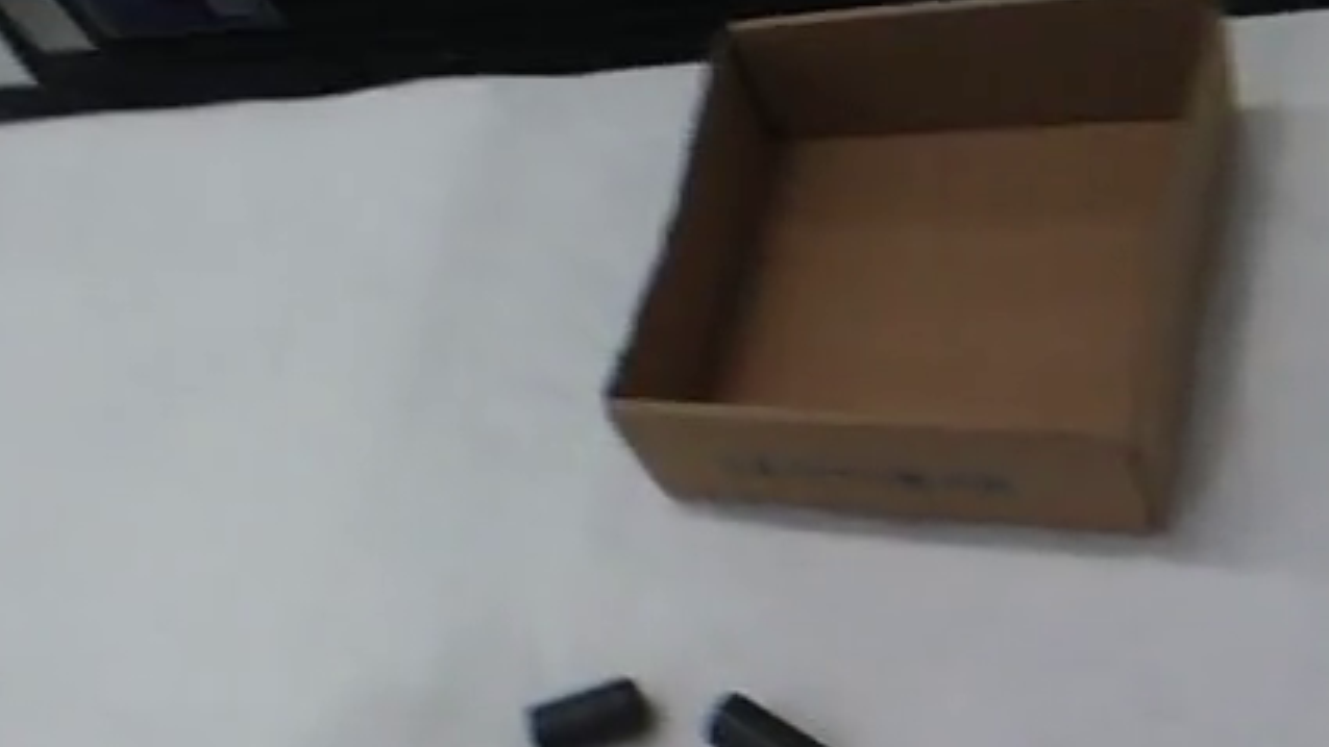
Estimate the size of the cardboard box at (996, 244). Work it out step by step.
True size ≈ 15.1 cm
Edges: (673, 217), (1209, 262)
Size in the image = √((1209 - 673)² + (262 - 217)²) = 538 px
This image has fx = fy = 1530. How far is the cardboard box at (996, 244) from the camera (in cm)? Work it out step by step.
Distance from the camera = focal length × true size / size in the image = 1530 × 15.1 / 538 = 42.9 cm
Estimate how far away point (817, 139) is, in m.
0.512
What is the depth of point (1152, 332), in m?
0.383
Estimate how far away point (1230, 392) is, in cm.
42.3
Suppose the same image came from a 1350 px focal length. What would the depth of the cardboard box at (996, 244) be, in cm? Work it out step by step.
Distance from the camera = focal length × true size / size in the image = 1350 × 15.1 / 538 = 37.9 cm
